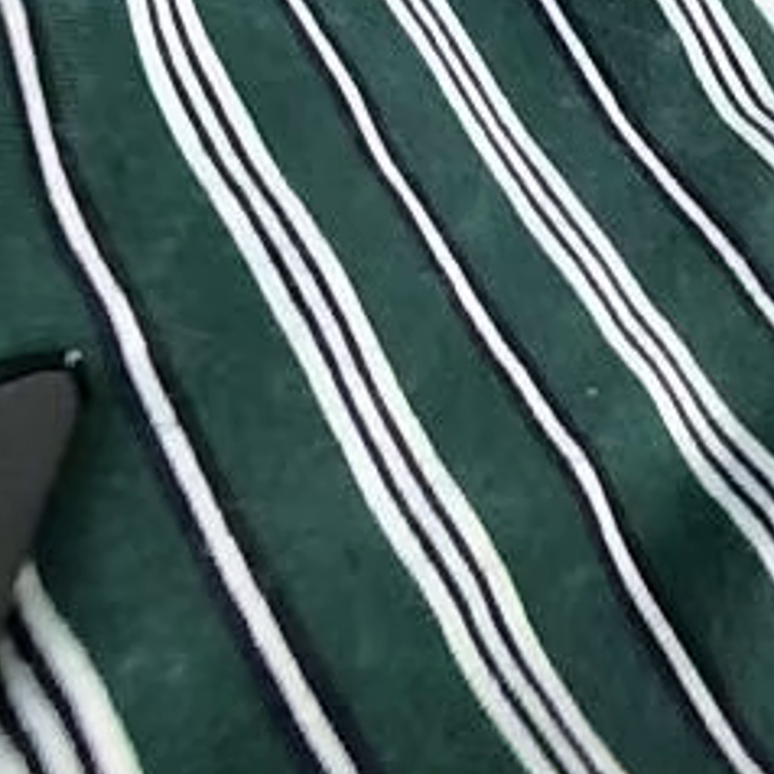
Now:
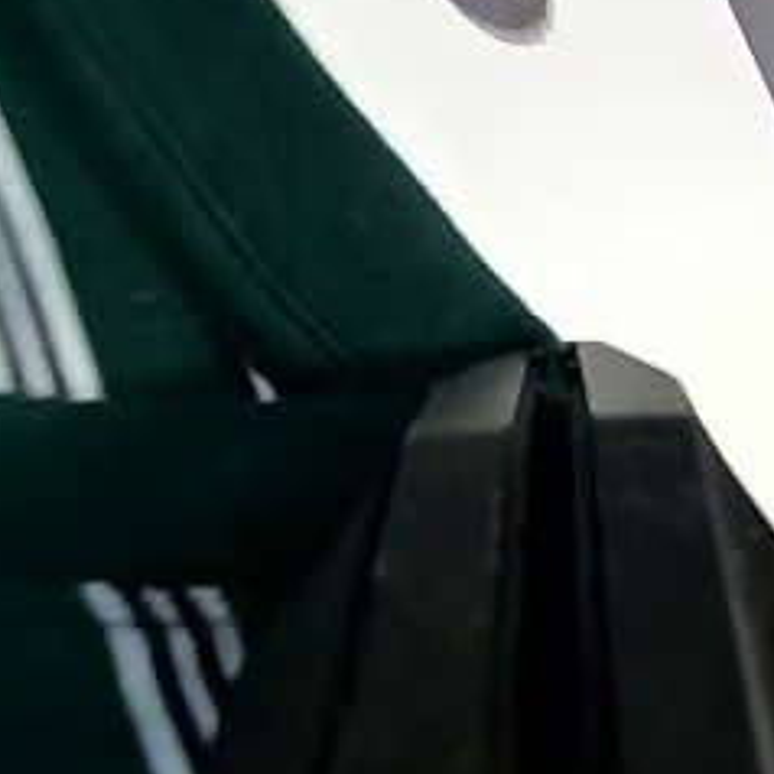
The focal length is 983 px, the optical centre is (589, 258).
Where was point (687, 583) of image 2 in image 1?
on the gripper
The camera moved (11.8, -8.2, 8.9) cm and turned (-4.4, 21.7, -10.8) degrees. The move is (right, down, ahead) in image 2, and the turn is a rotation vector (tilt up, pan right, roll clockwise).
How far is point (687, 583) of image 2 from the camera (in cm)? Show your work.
Same point in image 1: it moves with the camera, so can't triangulate
Depth by eye ~ 6.4 cm
